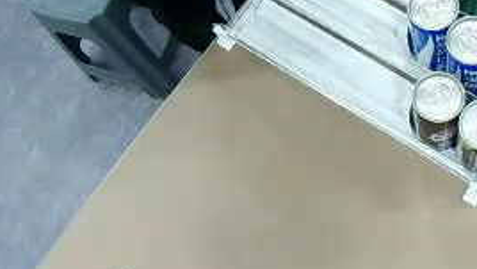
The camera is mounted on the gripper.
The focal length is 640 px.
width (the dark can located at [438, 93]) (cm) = 4.5
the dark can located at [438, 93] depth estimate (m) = 0.613
